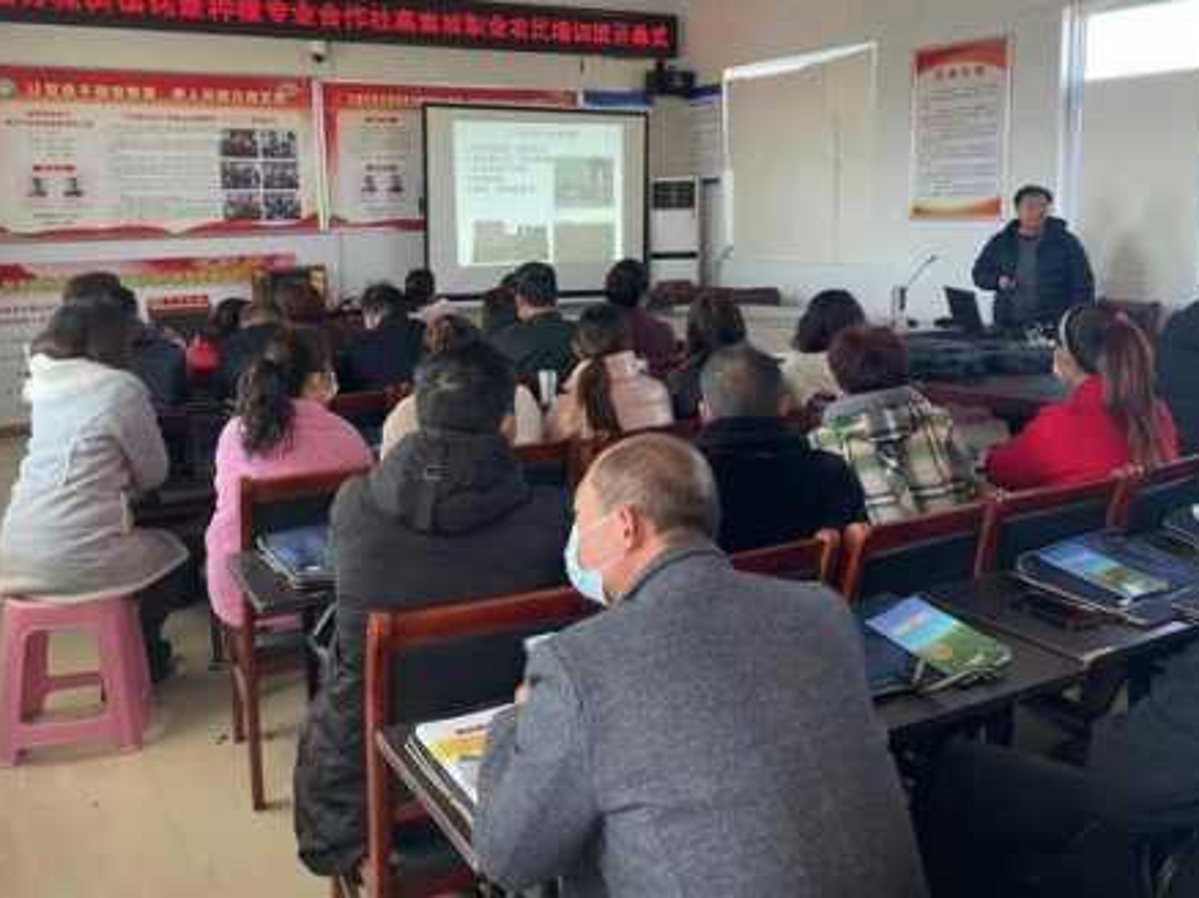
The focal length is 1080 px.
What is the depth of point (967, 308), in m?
5.42
